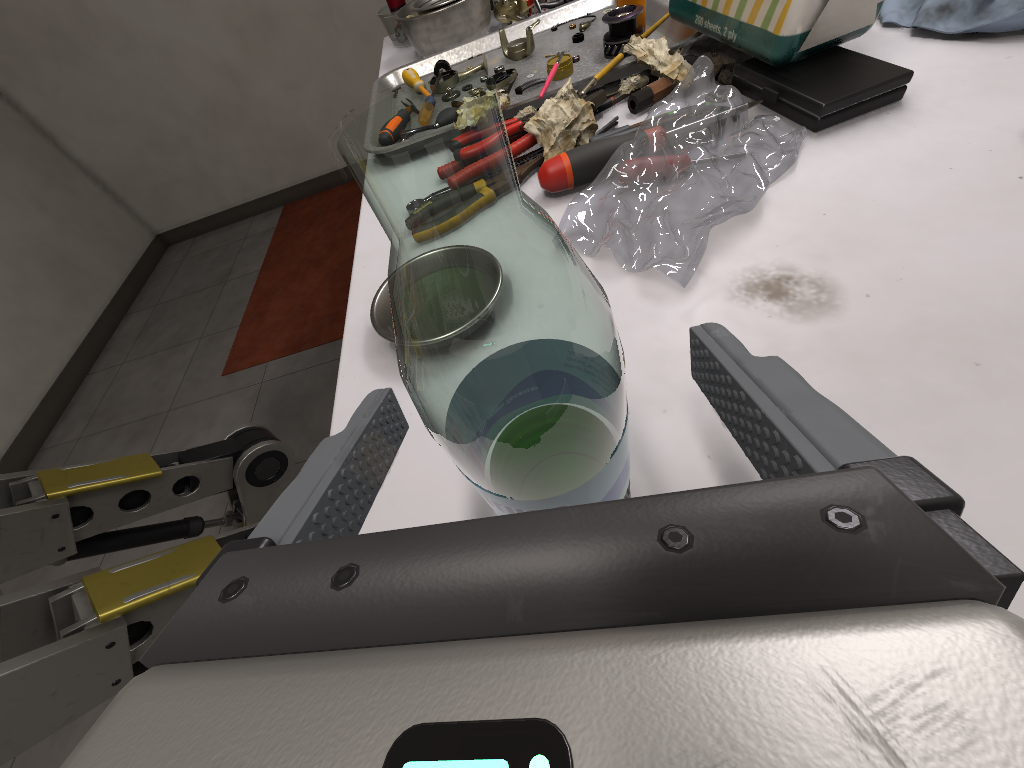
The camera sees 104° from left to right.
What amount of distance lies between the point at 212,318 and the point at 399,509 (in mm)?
2125

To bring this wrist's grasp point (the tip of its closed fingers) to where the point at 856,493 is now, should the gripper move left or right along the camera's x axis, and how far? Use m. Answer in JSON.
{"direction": "right", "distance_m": 0.037}

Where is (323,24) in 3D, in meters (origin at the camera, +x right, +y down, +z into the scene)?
(-0.857, -1.635, 1.835)

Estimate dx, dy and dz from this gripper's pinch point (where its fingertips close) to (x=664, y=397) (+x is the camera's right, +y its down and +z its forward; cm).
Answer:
(7.9, 0.9, 8.0)

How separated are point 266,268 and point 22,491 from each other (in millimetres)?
1738

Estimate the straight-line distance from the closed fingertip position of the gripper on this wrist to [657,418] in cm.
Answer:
10.5

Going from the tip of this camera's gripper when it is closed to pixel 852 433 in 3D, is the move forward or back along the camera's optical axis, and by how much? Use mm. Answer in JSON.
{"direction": "back", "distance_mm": 73}

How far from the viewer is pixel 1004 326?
0.682 feet

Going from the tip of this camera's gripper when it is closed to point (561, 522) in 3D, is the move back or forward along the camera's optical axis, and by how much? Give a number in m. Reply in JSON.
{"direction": "back", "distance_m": 0.090}

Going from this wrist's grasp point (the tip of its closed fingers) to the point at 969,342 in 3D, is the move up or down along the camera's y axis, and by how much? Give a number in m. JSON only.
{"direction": "up", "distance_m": 0.020}

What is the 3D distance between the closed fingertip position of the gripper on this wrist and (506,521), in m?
0.091

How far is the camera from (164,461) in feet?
2.109

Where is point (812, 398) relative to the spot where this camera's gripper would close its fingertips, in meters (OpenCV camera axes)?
(0.059, 0.004, -0.061)

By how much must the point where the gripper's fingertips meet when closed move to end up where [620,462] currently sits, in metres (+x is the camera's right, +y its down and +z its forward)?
(0.023, 0.024, -0.032)

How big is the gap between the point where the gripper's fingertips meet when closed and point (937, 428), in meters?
0.194

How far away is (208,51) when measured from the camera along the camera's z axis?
1843mm

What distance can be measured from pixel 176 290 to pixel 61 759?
6.382ft

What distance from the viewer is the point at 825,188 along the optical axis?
0.298 m

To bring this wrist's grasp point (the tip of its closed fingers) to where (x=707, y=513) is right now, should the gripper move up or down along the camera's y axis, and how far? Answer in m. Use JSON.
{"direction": "down", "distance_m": 0.019}

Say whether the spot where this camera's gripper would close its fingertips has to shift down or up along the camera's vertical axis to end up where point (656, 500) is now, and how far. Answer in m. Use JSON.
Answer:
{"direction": "down", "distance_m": 0.019}
